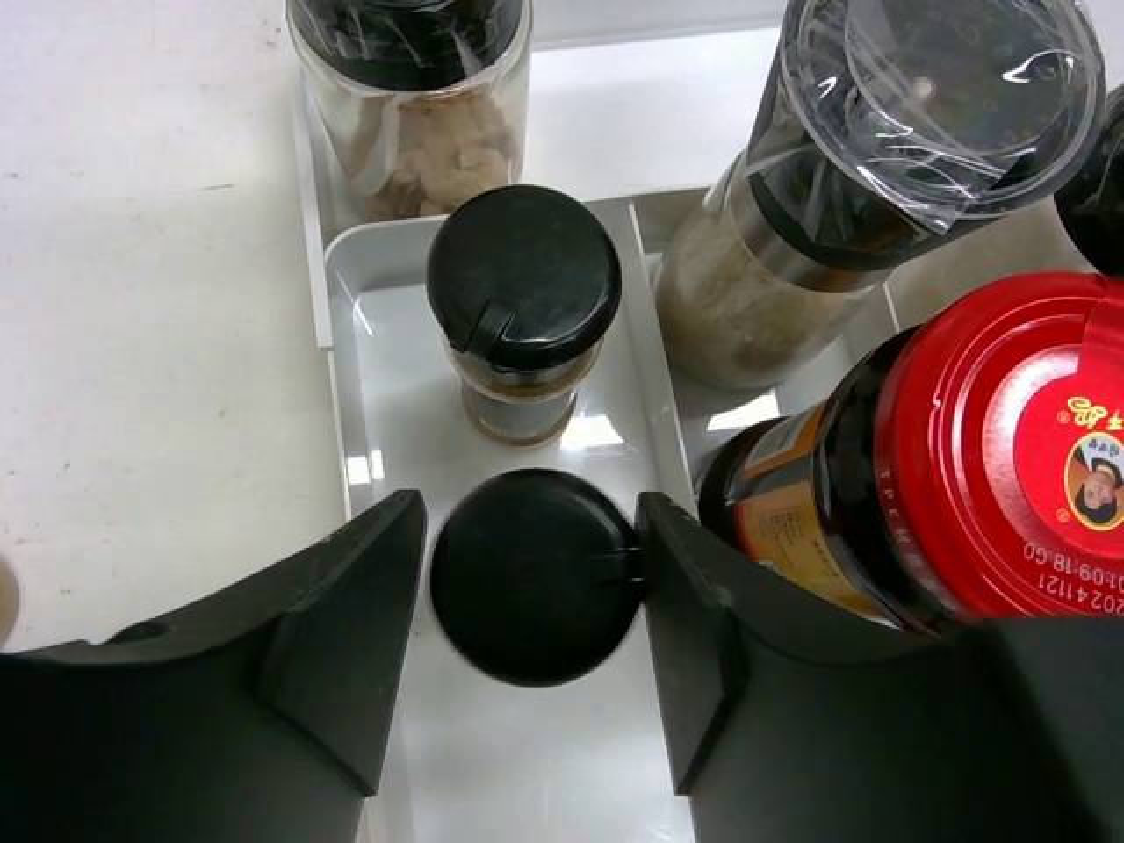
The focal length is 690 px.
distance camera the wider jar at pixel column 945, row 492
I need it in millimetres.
About 106 mm.

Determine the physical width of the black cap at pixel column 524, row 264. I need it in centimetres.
Close to 4.0 cm.

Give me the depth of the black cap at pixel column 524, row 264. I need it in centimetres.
Roughly 14.1 cm from the viewpoint.

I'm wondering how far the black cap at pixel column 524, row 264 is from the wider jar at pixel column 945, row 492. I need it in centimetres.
Roughly 8.8 cm in a straight line.

